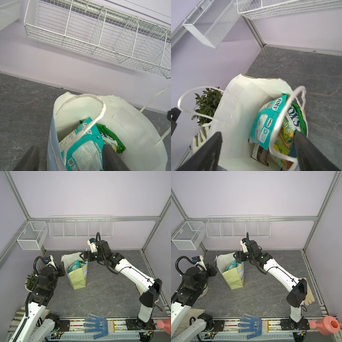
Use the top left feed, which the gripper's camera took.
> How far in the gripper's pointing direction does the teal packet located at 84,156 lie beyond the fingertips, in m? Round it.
0.10 m
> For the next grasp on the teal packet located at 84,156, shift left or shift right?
right
